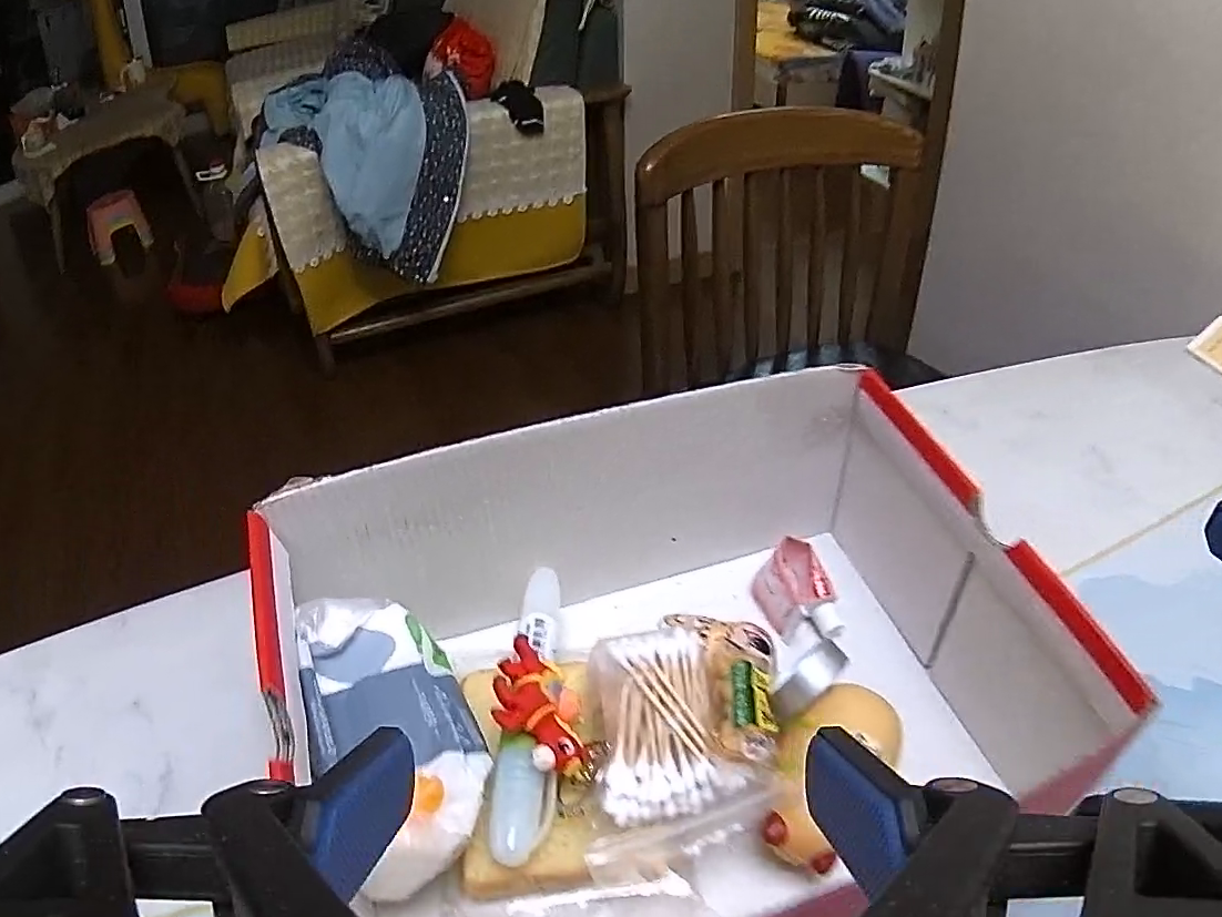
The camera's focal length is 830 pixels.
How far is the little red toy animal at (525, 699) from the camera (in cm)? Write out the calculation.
True size ≈ 4.6 cm
Opposite edges: (509, 659), (554, 770)
Size in the image = √((554 − 509)² + (770 − 659)²) = 120 px
Distance from the camera = focal length × true size / size in the image = 830 × 4.6 / 120 = 31.8 cm
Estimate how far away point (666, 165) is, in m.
0.862
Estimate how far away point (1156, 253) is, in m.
0.736
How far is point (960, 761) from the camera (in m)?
0.342
